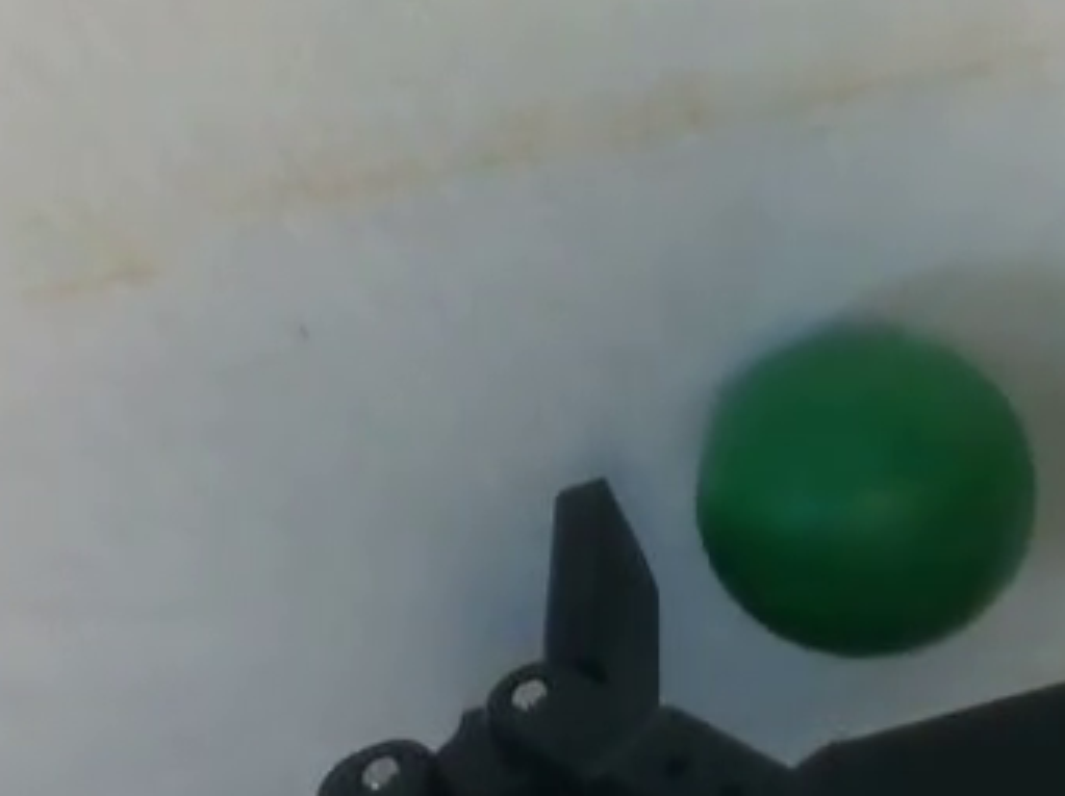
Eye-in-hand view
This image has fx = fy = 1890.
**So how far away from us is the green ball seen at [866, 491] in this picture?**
22.7 centimeters

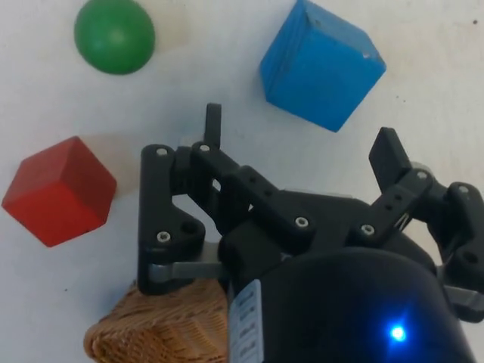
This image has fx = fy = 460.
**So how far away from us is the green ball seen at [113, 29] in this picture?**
24.2 centimeters

